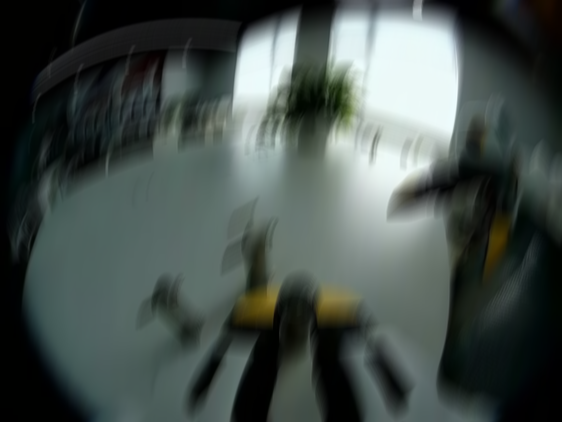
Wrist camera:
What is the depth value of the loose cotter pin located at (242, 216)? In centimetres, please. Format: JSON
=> {"value_cm": 27.3}
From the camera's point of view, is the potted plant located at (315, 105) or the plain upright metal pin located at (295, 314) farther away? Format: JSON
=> {"value": "potted plant"}
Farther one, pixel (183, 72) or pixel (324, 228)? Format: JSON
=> {"value": "pixel (183, 72)"}
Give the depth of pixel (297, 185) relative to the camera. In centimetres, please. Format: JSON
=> {"value_cm": 38.4}
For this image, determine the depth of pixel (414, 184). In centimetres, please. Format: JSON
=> {"value_cm": 20.0}
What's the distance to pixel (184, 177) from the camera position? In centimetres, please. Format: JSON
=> {"value_cm": 39.4}
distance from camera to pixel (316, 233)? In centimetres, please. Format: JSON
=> {"value_cm": 25.8}
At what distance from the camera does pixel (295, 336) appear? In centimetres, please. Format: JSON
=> {"value_cm": 11.3}
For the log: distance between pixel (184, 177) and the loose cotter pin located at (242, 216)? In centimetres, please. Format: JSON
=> {"value_cm": 24.3}
